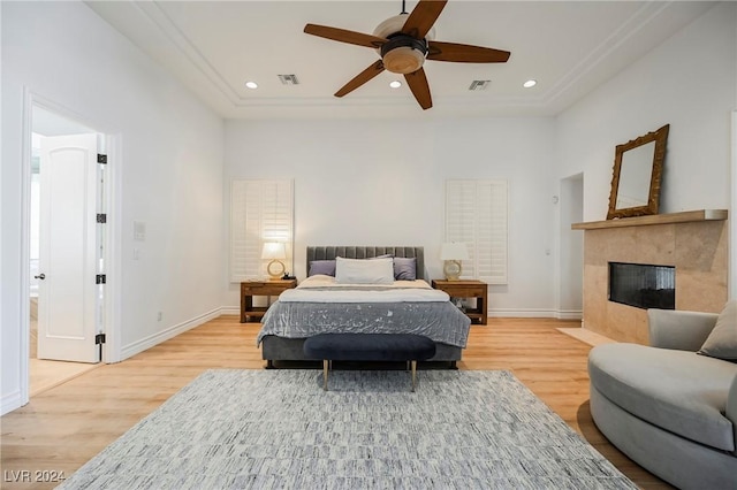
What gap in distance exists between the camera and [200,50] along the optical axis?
3699 millimetres

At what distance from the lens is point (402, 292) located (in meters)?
3.35

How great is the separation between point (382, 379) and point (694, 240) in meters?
3.08

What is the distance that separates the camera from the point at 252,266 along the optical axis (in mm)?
5586

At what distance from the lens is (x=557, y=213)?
17.7ft

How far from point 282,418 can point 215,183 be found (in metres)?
4.24

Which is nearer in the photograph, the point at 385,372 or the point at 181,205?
the point at 385,372

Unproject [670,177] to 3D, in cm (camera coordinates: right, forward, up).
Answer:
(305, 335, 68)

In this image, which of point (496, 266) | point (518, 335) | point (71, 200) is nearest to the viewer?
point (71, 200)

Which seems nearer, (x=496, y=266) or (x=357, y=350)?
(x=357, y=350)

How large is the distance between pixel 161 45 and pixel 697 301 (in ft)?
19.1

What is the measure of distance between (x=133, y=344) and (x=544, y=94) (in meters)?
6.12

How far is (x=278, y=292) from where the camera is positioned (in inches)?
196

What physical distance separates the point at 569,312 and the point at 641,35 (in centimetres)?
382

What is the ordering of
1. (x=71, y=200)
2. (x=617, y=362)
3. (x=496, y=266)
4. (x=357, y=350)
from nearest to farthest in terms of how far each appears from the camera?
(x=617, y=362)
(x=357, y=350)
(x=71, y=200)
(x=496, y=266)

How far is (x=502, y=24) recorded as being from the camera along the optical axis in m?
3.23

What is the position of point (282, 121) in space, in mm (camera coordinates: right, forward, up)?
(-1440, 5582, 2078)

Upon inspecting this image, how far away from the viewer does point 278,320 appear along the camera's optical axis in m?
3.11

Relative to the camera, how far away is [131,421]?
2.26m

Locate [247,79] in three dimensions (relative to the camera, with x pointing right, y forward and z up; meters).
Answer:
(-1.61, 4.40, 2.19)

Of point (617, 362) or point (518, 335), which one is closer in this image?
point (617, 362)

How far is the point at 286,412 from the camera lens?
7.79 feet

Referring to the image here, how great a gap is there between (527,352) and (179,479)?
341 centimetres
